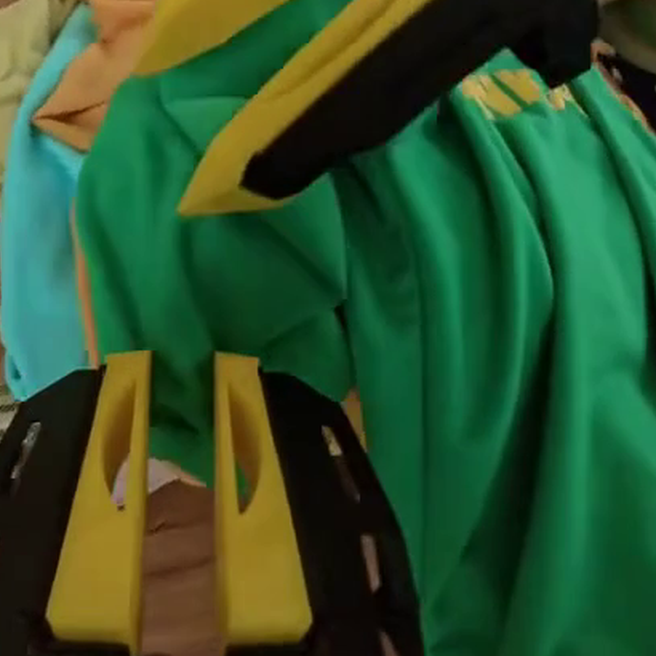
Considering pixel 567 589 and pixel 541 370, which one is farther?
pixel 541 370

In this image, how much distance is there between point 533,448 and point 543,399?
2.3 centimetres

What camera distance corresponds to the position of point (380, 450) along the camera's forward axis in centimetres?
18.4

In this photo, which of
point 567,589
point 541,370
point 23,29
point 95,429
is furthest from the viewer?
point 23,29

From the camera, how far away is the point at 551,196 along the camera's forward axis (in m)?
0.253

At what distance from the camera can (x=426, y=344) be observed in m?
0.187

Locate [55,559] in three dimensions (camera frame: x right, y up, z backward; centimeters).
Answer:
(-4.3, -3.8, -5.7)

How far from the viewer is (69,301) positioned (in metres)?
0.164

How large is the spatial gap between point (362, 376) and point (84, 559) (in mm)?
137

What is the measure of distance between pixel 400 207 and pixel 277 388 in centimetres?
11.8

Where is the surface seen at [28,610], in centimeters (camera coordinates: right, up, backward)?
(-4.2, -4.3, -4.8)

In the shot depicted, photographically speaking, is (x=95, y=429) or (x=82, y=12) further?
(x=82, y=12)

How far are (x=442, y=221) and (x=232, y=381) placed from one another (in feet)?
0.447

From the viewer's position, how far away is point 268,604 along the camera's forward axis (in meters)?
0.062

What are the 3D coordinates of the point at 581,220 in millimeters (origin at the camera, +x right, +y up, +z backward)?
(160, 66, -261)

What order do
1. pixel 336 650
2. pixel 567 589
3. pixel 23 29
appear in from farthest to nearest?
1. pixel 23 29
2. pixel 567 589
3. pixel 336 650

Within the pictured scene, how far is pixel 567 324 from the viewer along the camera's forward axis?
0.684 ft

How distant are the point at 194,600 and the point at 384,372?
613 millimetres

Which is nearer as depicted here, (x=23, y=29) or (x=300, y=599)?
(x=300, y=599)

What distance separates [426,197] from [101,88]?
19.8cm

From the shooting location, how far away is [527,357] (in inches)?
7.98

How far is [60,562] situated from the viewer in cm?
5.7

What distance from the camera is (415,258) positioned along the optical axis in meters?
0.191
